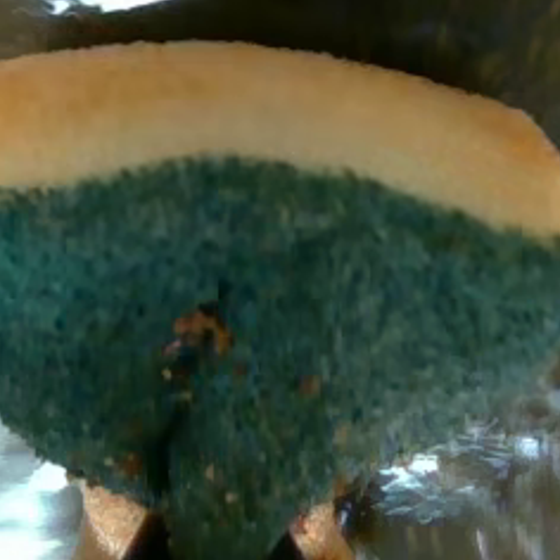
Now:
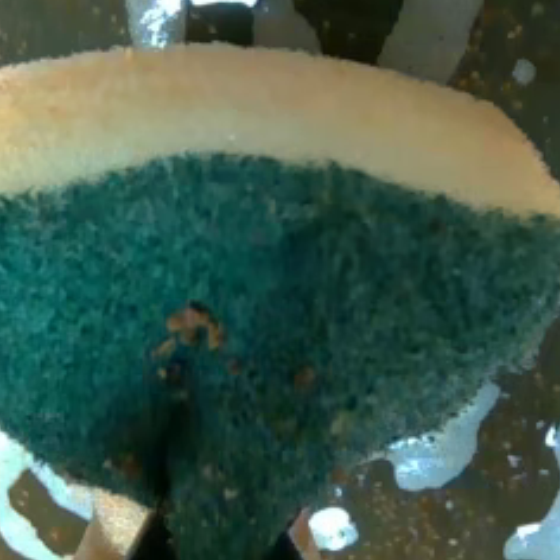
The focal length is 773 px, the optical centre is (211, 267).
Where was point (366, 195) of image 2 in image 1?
moved
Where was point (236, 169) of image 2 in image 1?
moved
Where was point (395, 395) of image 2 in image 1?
on the gripper
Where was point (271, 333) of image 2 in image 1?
moved
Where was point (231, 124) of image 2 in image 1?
moved
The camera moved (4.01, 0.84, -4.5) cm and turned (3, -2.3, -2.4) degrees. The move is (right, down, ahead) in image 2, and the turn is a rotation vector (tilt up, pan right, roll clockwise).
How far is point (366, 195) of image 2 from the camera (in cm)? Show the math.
In image 1: it moved, so can't triangulate
Depth ≈ 7.2 cm
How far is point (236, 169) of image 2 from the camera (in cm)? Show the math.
In image 1: it moved, so can't triangulate
Depth ≈ 7.1 cm
